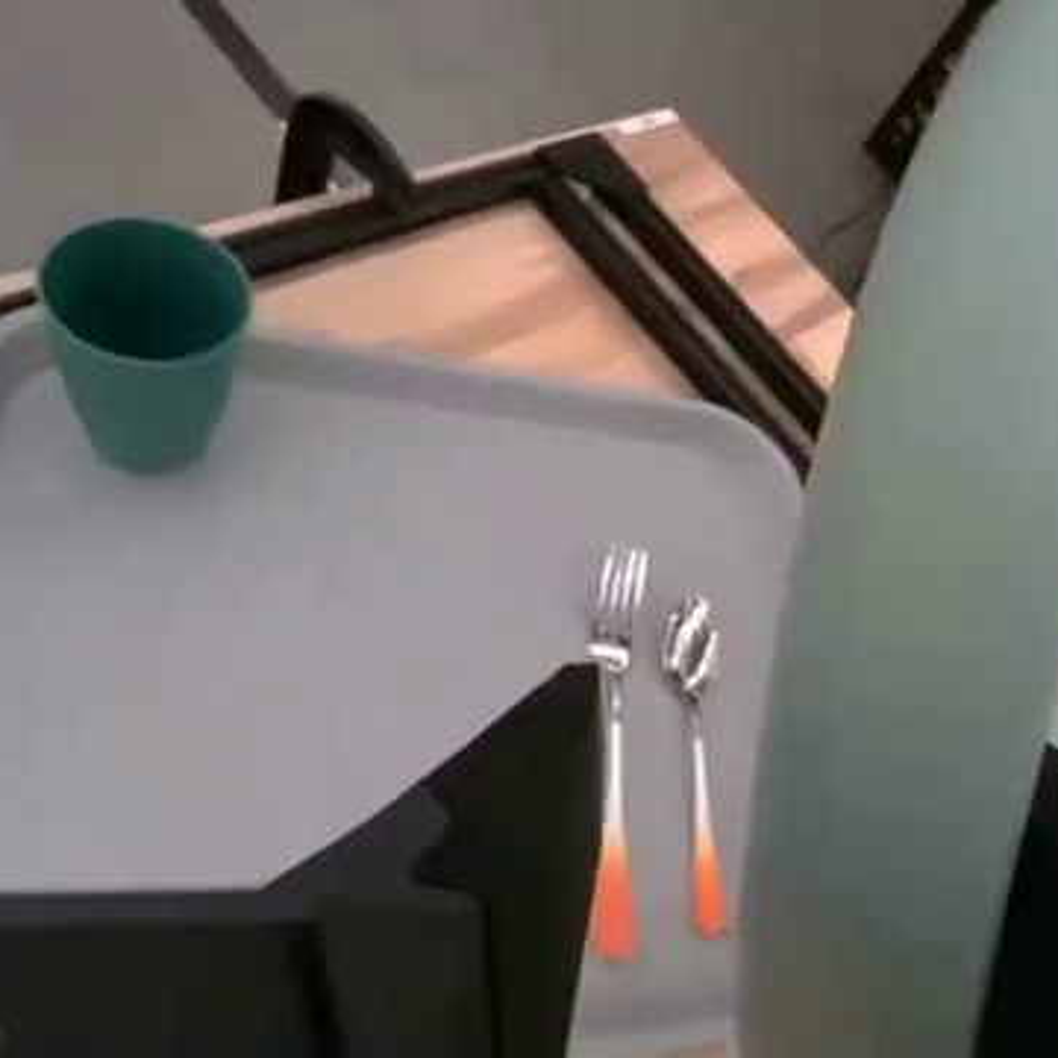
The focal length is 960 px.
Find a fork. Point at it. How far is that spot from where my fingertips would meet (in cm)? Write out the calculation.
Where the fingertips would meet: pixel (728, 705), depth ≈ 11.0 cm
Fork: pixel (621, 574), depth ≈ 53.4 cm
Forward = object depth − fingertip depth = 53.4 − 11.0 = 42.4 cm
Right of the fingertips ≈ -2.0 cm
Down from the fingertips ≈ 0.1 cm
Total distance = √(forward² + right² + down²) = √(42.4² + (-2.0)² + 0.1²) = 42.4 cm
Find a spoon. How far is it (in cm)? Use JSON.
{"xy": [686, 633], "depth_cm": 52.8}
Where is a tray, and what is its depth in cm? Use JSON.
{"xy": [192, 656], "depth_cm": 42.2}
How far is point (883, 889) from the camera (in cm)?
7.1
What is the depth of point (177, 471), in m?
0.459
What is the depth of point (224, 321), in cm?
41.7
